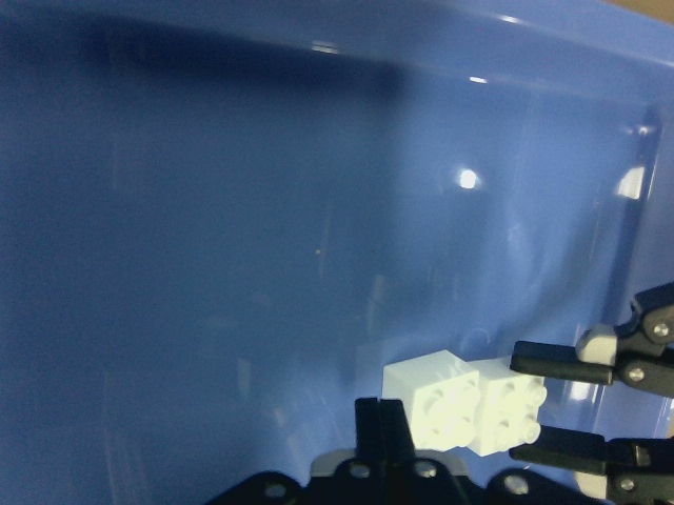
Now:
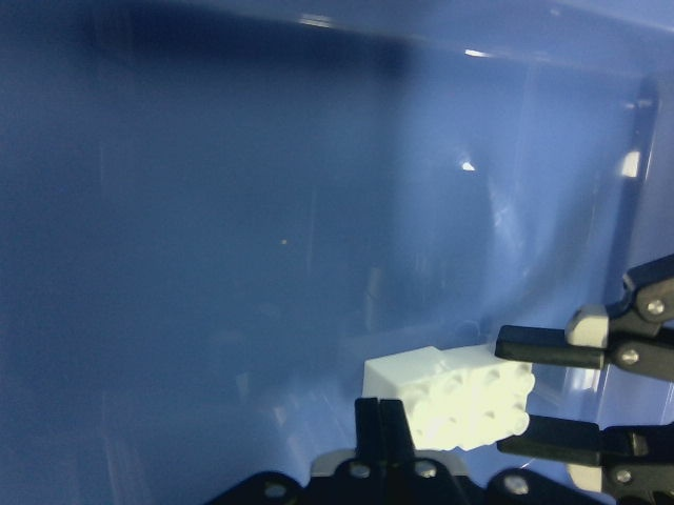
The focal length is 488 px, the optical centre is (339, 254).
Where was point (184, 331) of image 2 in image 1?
[218, 331]
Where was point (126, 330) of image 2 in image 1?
[167, 328]
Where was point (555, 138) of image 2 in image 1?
[562, 161]
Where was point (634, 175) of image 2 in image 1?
[637, 197]
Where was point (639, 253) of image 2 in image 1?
[640, 271]
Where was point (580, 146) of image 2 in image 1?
[586, 169]
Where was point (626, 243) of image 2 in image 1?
[627, 262]
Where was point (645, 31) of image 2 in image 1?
[648, 65]
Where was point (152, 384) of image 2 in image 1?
[186, 379]
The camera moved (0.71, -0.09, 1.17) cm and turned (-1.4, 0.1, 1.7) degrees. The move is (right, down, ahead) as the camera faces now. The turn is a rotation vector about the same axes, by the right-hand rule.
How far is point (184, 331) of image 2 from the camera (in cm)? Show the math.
Match in image 1: (218, 331)
Lens distortion: small
Corrected for the turn = (218, 331) rotated by (1.4, -0.1, -1.7) degrees = (220, 322)
Shift in x = 220 − 184 = 36 px
Pixels from centre = 220 − 339 = -119 px
Depth = (focal length × move right − pixels from centre × move ahead) ÷ shift = (488 × 0.71 − (-119) × 1.17) ÷ 36 = (346.48 − (-139.23)) ÷ 36 = 485.71 ÷ 36 = 13.5 cm
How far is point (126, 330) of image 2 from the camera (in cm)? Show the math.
Match in image 1: (167, 328)
Lens distortion: small
Corrected for the turn = (167, 328) rotated by (1.4, -0.1, -1.7) degrees = (169, 321)
Shift in x = 169 − 126 = 43 px
Pixels from centre = 169 − 339 = -170 px
Depth = (focal length × move right − pixels from centre × move ahead) ÷ shift = (488 × 0.71 − (-170) × 1.17) ÷ 43 = (346.48 − (-198.9)) ÷ 43 = 545.38 ÷ 43 = 12.7 cm
